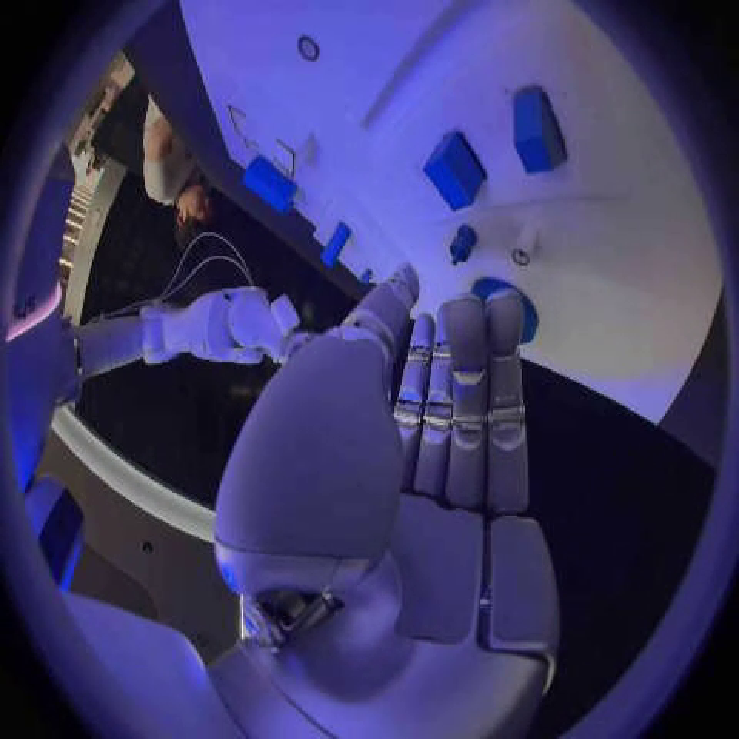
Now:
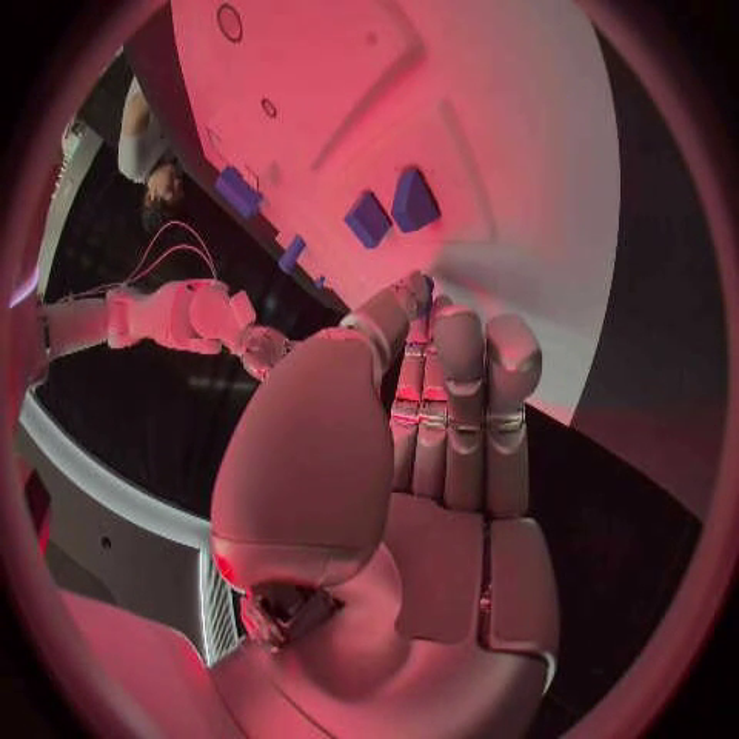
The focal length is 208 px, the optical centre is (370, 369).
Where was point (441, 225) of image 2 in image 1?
[564, 171]
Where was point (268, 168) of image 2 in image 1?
[304, 144]
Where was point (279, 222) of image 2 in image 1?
[317, 213]
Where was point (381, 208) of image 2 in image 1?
[473, 154]
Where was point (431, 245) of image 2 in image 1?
[538, 205]
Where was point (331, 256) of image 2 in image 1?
[383, 242]
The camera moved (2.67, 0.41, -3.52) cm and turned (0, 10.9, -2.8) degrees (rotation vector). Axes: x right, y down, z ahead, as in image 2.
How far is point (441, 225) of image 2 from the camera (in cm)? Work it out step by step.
Same point in image 1: (564, 171)
Lens distortion: too large to triangulate
Depth by eye ≈ 9.0 cm
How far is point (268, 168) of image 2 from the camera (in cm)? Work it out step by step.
Same point in image 1: (304, 144)
Lens distortion: too large to triangulate
Depth by eye ≈ 13.8 cm
